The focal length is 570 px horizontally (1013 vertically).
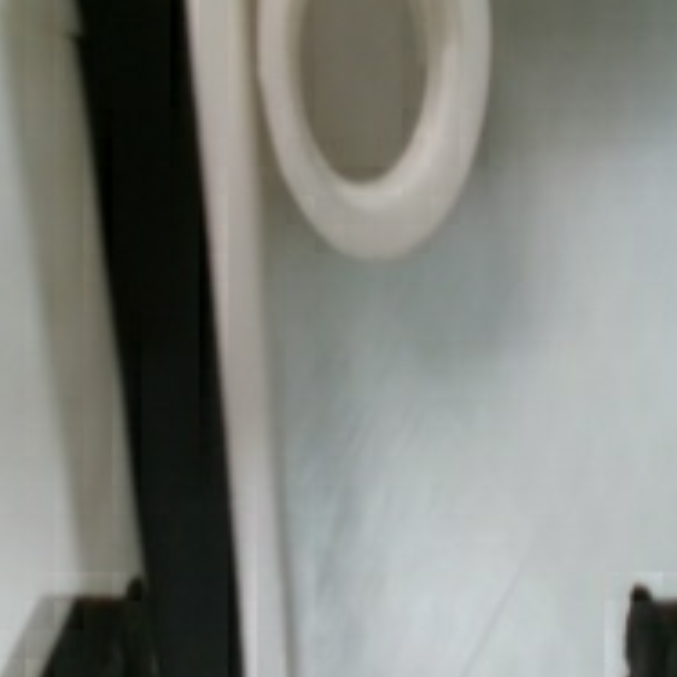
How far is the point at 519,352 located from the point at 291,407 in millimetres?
47

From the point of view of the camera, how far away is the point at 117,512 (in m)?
0.106

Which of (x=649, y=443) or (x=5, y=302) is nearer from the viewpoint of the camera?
(x=5, y=302)

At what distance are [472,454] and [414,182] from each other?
47 mm

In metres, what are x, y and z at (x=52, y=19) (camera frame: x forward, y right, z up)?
(0.094, -0.046, 0.029)

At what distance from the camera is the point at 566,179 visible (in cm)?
11.3

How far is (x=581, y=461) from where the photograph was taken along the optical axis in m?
0.121

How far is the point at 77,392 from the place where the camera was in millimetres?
94

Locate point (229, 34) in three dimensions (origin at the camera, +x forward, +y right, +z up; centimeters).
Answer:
(7.7, -1.5, 2.3)

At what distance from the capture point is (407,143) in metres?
0.107

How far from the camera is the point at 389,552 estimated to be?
0.120 metres

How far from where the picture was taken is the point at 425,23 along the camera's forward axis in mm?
98

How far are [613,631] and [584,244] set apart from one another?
5.1cm

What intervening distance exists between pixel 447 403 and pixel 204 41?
0.210 feet

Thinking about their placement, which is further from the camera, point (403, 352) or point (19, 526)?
point (403, 352)

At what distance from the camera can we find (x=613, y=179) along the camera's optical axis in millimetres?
113

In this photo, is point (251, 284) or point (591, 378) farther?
point (591, 378)

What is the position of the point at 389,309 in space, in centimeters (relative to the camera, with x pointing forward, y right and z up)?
(11.3, 1.0, 0.3)

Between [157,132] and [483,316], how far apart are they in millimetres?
66

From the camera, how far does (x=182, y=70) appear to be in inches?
4.16

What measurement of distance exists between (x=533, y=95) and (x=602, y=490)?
5.1 cm
